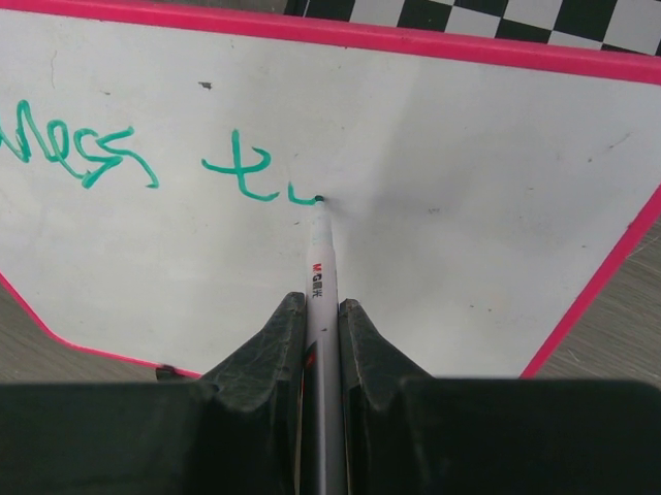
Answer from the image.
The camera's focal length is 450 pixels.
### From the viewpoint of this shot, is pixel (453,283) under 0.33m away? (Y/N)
Y.

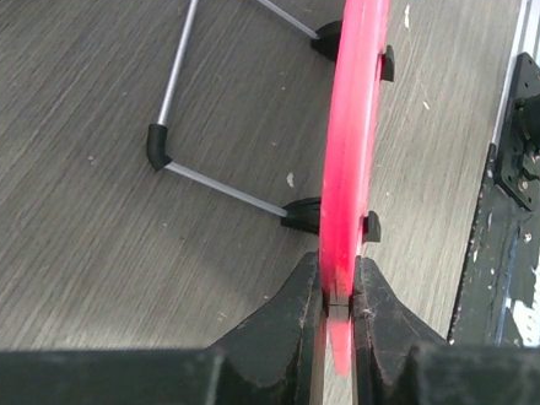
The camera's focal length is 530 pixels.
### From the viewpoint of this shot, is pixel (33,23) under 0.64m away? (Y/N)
Y.

